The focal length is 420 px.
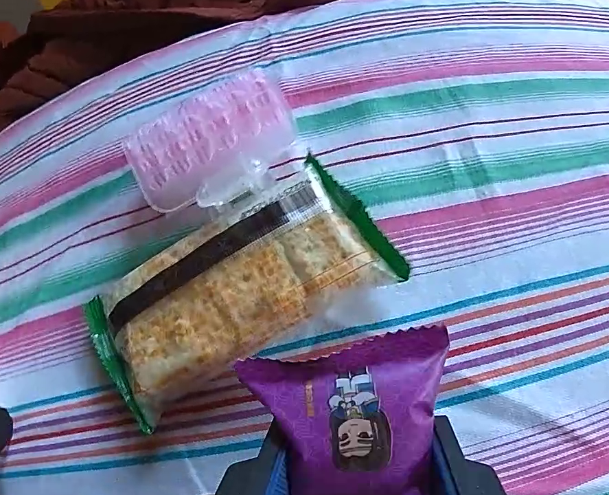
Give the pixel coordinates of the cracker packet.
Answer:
(244, 294)

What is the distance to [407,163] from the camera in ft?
0.55

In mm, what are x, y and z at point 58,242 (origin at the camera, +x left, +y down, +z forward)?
(126, -7, 191)

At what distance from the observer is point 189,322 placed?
0.13 m

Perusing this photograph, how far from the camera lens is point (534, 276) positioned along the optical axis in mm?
136

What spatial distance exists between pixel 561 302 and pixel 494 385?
4.0 cm

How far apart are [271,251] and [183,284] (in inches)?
1.29

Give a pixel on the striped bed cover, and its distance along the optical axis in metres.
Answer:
(608, 219), 0.139 metres

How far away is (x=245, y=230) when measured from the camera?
0.475 feet

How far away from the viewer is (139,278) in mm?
149

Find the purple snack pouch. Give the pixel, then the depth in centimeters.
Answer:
[358,418], 9.0 centimeters

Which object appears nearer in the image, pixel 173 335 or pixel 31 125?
pixel 173 335

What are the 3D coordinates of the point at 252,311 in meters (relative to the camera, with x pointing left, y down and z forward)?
(0.017, 0.020, 0.132)

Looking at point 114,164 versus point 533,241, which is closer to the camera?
point 533,241

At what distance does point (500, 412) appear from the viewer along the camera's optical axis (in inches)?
4.63

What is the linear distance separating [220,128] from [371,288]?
0.280 ft

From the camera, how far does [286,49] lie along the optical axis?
8.67 inches

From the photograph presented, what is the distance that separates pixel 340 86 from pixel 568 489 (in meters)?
0.20

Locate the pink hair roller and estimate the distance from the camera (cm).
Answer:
[207, 137], 16.0 cm

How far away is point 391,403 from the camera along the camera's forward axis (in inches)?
3.56

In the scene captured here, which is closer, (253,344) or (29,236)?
(253,344)
